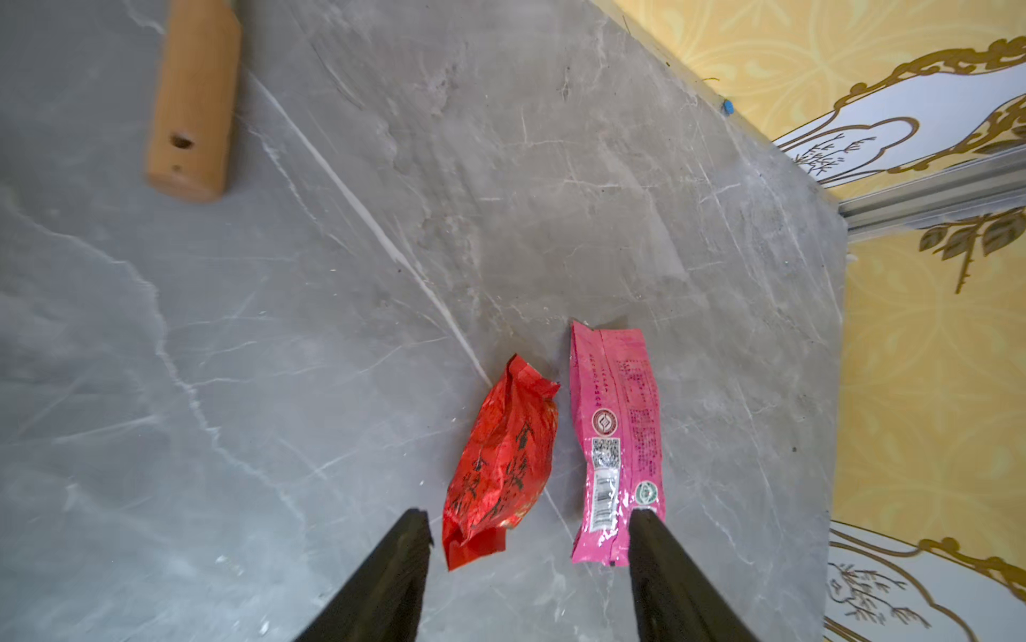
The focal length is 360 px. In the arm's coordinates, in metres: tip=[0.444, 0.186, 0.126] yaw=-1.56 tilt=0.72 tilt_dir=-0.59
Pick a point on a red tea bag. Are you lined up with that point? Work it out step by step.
Red tea bag: at (504, 466)
Spot straight below the gripper: (431, 443)
Offset right in the picture ≈ 0.027 m
Offset up in the picture ≈ -0.005 m
Picture right, in the arm's axes = (cos(yaw), sin(yaw)) = (cos(-1.56), sin(-1.56)) = (0.011, -1.000)
Picture up, in the arm's axes = (-sin(yaw), cos(yaw)) = (1.000, 0.011)
Move = offset right × picture right + offset up × picture up = 0.027 × (0.011, -1.000) + (-0.005) × (1.000, 0.011) = (-0.005, -0.027) m
New position = tip + move = (0.444, 0.186) + (-0.005, -0.027) = (0.439, 0.159) m
Distance to move = √((-0.005)² + (-0.027)²) = 0.027 m
Lined up (within 0.02 m)? 0.027 ≥ 0.02, so no
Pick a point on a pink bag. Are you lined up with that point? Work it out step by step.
Pink bag: at (614, 393)
Spot straight below the gripper: (431, 443)
Offset right in the picture ≈ 0.105 m
Offset up in the picture ≈ 0.025 m
Picture right, in the arm's axes = (cos(yaw), sin(yaw)) = (cos(-1.56), sin(-1.56)) = (0.011, -1.000)
Picture up, in the arm's axes = (-sin(yaw), cos(yaw)) = (1.000, 0.011)
Move = offset right × picture right + offset up × picture up = 0.105 × (0.011, -1.000) + 0.025 × (1.000, 0.011) = (0.026, -0.105) m
New position = tip + move = (0.444, 0.186) + (0.026, -0.105) = (0.470, 0.081) m
Distance to move = √(0.026² + (-0.105)²) = 0.108 m
Lined up (within 0.02 m)? 0.108 ≥ 0.02, so no
